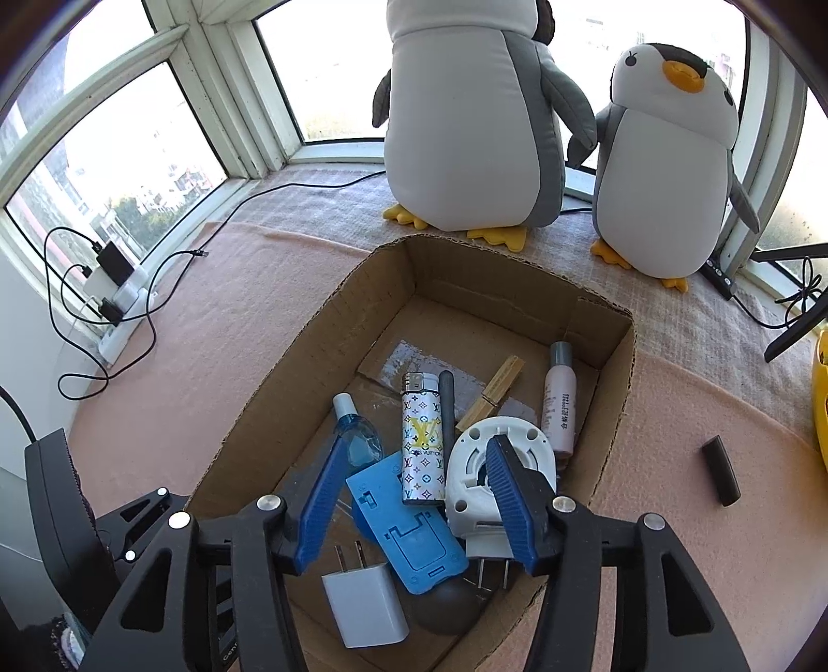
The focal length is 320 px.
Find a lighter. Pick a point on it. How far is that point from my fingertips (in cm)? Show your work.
Where the fingertips would meet: at (418, 447), depth ≈ 12.9 cm
Lighter: at (423, 447), depth ≈ 16.9 cm
Ahead = object depth - fingertip depth = 16.9 - 12.9 = 4.0 cm
Right of the fingertips ≈ 0.3 cm
Down from the fingertips ≈ 1.1 cm
Total distance = sqrt(ahead^2 + right^2 + down^2) = sqrt(4.0^2 + 0.3^2 + 1.1^2) = 4.2 cm
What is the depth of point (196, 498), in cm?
14.0
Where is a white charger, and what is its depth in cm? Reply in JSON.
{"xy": [365, 605], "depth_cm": 12.8}
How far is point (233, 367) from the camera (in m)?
0.261
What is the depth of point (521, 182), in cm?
22.3
